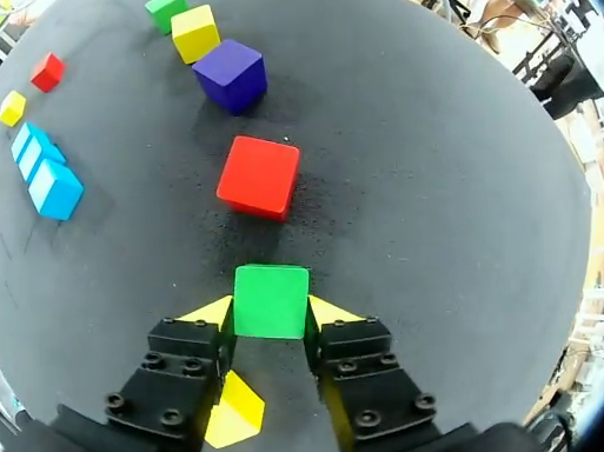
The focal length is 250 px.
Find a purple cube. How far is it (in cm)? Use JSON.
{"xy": [230, 73], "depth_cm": 11.7}
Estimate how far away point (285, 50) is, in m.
0.15
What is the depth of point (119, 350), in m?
0.12
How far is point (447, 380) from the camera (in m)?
0.10
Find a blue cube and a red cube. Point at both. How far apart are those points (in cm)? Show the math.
Blue cube: at (62, 187), depth ≈ 12.4 cm
Red cube: at (259, 177), depth ≈ 10.4 cm
Difference across the image ≈ 13.5 cm
Depth difference = 12.4 − 10.4 = 2.0 cm
Total distance = √(difference across the image² + depth difference²) = √(13.5² + 2.0²) = 13.6 cm
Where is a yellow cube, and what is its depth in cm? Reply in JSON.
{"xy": [196, 38], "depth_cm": 13.6}
